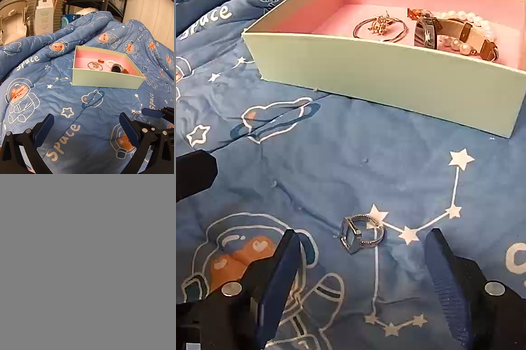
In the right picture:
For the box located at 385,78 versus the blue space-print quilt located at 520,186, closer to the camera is the blue space-print quilt.
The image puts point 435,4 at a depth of 9.1 inches.
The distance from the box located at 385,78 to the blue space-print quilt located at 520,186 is 3.9 inches.
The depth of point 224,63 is 9.5 inches.
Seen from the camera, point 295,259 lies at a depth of 4.4 inches.
